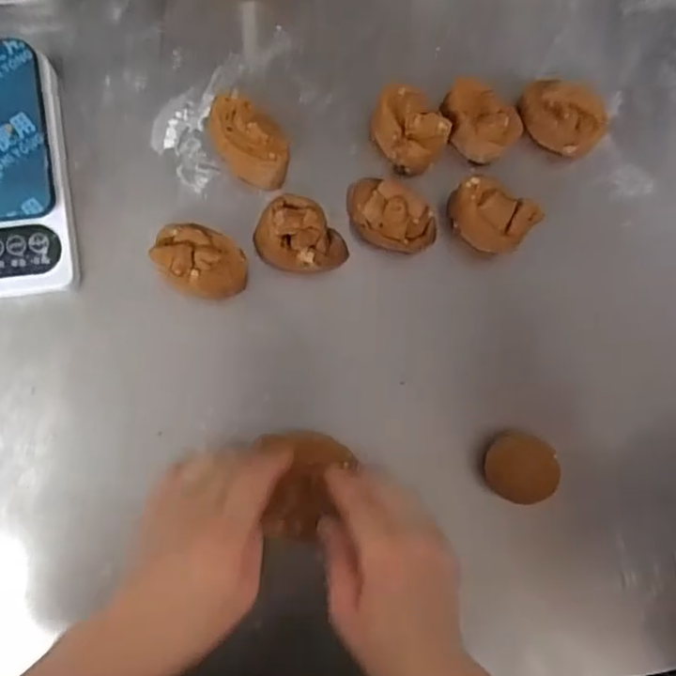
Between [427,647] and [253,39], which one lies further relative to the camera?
[253,39]

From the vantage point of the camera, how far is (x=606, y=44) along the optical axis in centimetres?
50.8

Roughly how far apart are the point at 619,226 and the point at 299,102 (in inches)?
10.75

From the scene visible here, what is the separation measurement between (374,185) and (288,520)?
0.815 feet

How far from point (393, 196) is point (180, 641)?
308 mm

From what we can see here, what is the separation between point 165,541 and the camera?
350mm

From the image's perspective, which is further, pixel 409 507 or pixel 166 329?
pixel 166 329

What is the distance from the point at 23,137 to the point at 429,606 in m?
0.395

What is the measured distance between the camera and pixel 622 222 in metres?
0.504

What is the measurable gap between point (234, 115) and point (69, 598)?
356mm

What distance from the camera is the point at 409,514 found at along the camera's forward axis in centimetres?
38.7

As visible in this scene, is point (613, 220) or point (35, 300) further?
point (613, 220)

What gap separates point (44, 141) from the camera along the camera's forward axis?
0.423 metres

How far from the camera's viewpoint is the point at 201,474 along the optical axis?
370mm

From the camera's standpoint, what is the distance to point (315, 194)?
0.485 meters

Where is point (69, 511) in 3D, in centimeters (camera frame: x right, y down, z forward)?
(-19.0, 12.3, 44.5)

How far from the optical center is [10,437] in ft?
1.468

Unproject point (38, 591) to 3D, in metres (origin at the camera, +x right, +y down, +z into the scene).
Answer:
(-0.210, 0.178, 0.437)

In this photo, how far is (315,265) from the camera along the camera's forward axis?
17.68 inches

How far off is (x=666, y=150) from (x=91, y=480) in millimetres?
515

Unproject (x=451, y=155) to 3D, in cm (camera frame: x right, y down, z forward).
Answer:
(8.8, -14.3, 48.9)

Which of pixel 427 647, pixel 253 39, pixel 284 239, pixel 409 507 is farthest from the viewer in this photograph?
pixel 253 39

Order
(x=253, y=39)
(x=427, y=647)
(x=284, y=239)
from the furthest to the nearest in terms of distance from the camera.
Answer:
1. (x=253, y=39)
2. (x=284, y=239)
3. (x=427, y=647)
